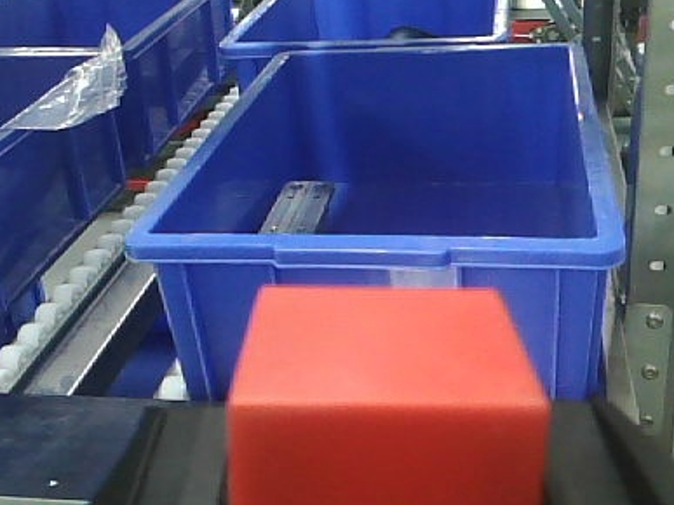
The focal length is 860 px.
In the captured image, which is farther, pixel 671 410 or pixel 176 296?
pixel 671 410

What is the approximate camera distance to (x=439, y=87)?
0.972m

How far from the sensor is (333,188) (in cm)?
94.9

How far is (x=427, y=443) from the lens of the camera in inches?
3.31

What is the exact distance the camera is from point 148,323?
83.2cm

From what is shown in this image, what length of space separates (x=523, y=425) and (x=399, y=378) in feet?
0.043

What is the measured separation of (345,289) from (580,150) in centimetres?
64.8

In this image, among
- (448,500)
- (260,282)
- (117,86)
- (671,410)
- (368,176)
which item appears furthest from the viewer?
(368,176)

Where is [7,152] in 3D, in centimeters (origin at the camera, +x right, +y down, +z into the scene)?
(-31.0, -9.5, 83.3)

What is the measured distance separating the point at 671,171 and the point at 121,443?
0.466 metres

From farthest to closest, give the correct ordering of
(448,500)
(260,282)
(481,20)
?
(481,20) > (260,282) > (448,500)

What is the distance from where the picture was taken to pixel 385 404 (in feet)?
0.269

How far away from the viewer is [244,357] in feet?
0.299

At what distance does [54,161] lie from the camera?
3.059 feet

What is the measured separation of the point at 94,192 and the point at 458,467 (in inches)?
39.00

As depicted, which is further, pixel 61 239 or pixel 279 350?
pixel 61 239

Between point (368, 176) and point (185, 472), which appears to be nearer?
point (185, 472)

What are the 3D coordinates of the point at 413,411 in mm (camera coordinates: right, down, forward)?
(7, 15, 82)

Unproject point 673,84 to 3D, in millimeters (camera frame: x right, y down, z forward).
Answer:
(260, -130, 656)

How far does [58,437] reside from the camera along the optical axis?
24.85 inches

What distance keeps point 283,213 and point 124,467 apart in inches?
31.77

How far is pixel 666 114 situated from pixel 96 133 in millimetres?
642

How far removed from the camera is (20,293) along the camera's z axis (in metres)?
0.877
